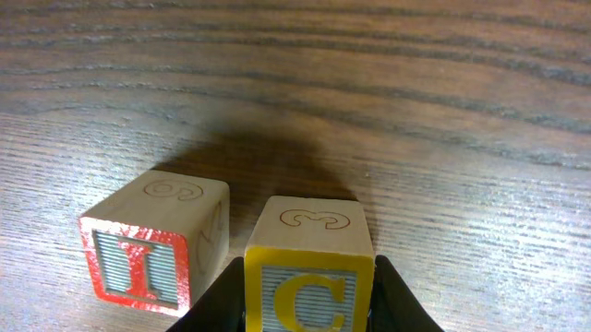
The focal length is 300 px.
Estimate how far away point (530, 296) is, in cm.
9.8
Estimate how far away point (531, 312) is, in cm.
10.0
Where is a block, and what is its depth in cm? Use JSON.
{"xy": [154, 231], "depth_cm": 7.4}
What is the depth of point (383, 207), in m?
0.09
